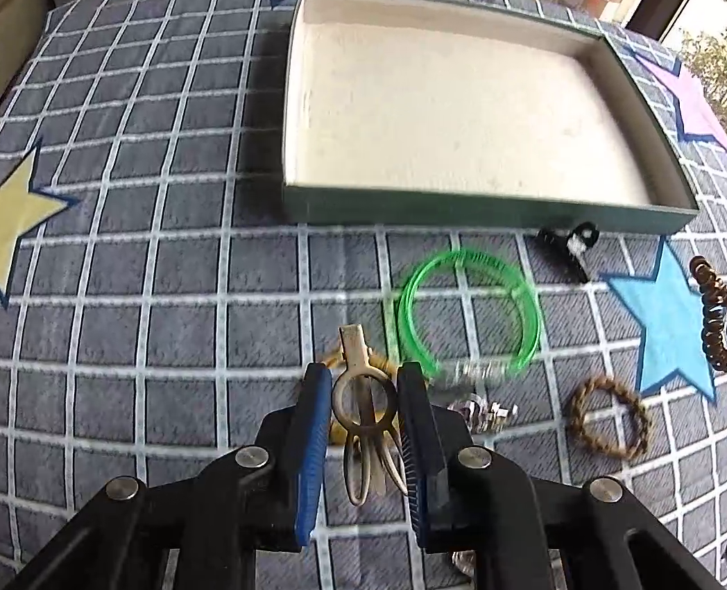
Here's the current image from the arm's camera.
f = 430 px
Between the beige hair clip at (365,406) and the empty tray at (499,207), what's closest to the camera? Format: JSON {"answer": "beige hair clip"}
